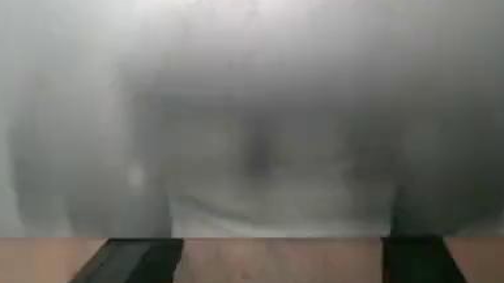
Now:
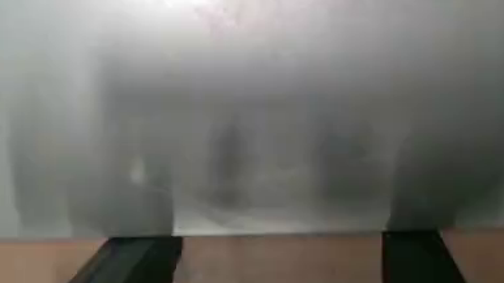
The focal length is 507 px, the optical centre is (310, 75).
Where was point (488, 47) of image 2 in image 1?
out of view
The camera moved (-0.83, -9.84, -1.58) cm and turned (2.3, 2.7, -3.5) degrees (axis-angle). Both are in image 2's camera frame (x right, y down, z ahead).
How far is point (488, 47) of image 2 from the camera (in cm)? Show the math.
Match in image 1: out of view, so can't triangulate
Depth ≈ 12.8 cm
